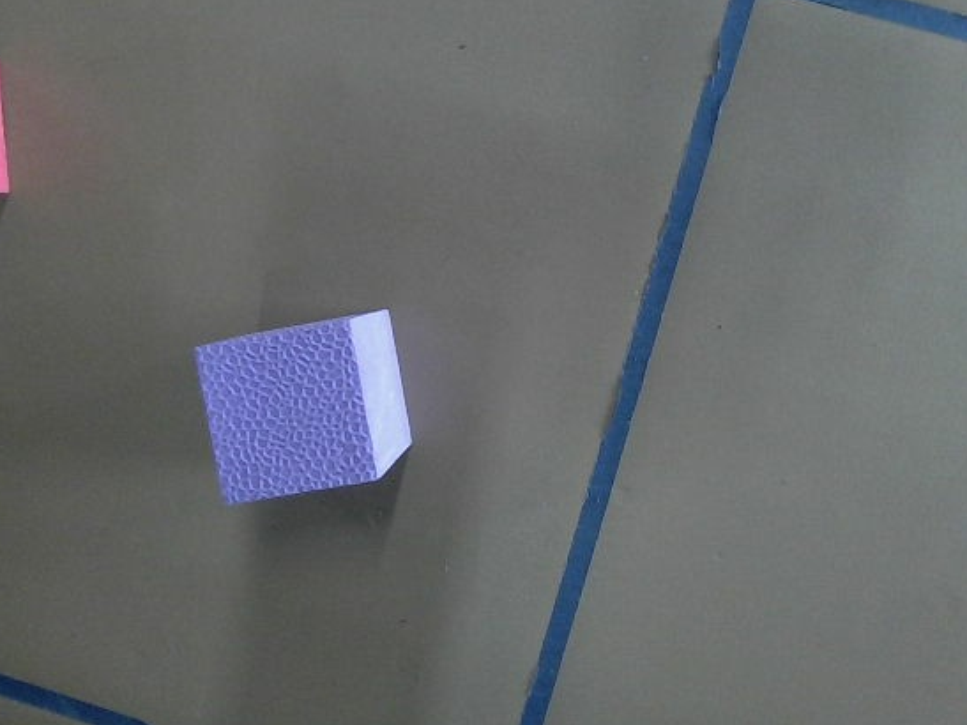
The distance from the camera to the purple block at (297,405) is thirty centimetres.
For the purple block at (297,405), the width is eight centimetres.
